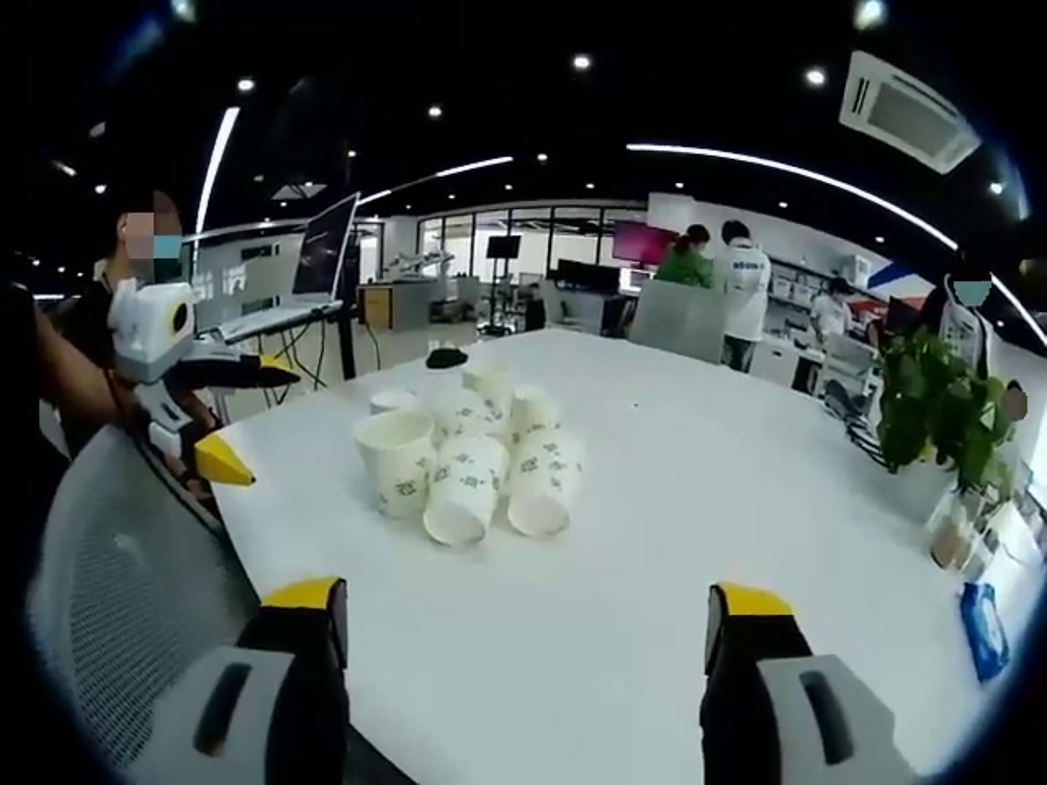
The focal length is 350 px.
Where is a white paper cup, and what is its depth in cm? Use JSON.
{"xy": [470, 462], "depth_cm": 29.2}
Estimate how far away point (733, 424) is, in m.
0.56
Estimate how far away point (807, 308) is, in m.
3.48
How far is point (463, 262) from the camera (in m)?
5.41
